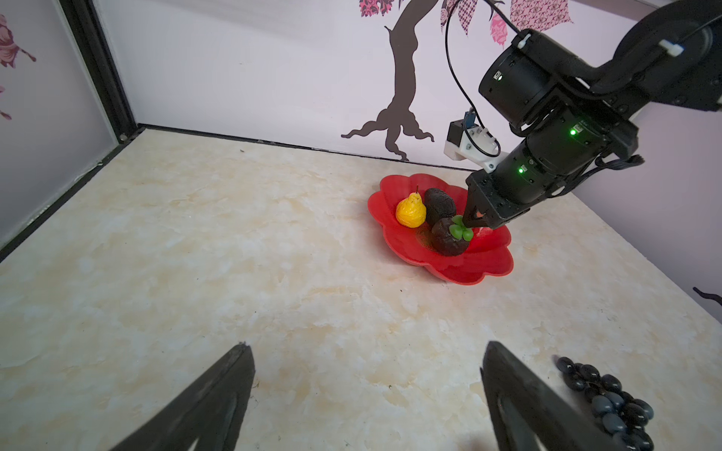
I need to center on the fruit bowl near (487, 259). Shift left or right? Right.
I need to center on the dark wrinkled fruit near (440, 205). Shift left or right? Right.
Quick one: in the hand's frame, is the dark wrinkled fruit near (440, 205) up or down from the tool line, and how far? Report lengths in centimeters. You'd move 10.2 cm down.
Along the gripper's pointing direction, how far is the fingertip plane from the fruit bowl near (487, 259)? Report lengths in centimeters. Still 28.2 cm.
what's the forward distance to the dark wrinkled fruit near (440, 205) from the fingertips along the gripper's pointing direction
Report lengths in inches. Roughly 13.9 in.
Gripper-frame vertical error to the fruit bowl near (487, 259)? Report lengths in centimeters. Shift 16.0 cm down.
